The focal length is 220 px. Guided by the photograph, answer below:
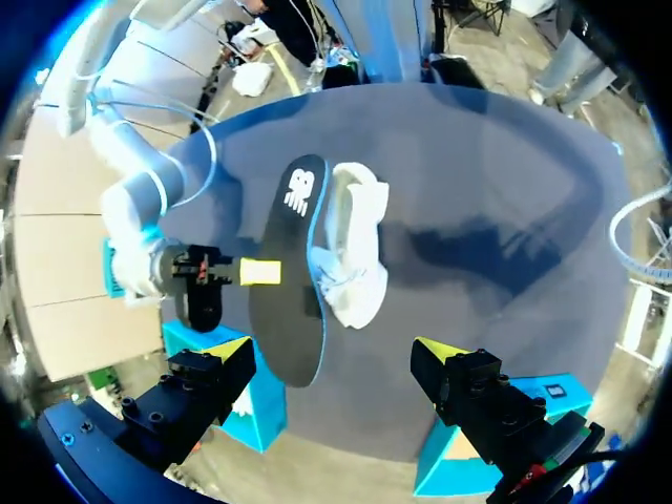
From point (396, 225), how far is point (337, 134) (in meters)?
0.235

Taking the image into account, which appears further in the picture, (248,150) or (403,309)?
(248,150)

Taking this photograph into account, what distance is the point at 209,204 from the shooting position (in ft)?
1.888

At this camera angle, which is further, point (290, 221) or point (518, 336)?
point (518, 336)

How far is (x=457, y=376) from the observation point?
62 mm

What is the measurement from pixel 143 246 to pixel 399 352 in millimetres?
505

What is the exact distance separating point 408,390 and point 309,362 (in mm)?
329

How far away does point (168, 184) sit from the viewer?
29.0cm

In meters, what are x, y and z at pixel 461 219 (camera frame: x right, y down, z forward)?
(0.235, -0.069, 0.360)

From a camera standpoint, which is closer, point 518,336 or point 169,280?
point 169,280

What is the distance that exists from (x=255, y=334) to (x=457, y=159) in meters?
0.446

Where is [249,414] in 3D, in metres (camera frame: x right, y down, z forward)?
(-0.244, 0.451, 0.487)

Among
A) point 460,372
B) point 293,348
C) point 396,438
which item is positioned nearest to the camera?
point 460,372

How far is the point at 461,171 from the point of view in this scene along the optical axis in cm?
35.2

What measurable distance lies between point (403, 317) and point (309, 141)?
42.9 cm

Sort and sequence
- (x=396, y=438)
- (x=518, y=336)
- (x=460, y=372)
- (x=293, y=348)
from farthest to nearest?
(x=396, y=438), (x=518, y=336), (x=293, y=348), (x=460, y=372)

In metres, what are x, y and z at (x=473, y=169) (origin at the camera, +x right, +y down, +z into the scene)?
(0.267, -0.169, 0.343)

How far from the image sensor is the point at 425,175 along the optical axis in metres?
0.377

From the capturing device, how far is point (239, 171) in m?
0.527

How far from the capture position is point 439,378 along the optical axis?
73 mm

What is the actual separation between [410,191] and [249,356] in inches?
15.25

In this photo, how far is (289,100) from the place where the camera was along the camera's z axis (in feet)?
1.536

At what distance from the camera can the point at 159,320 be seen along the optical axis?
6.309ft
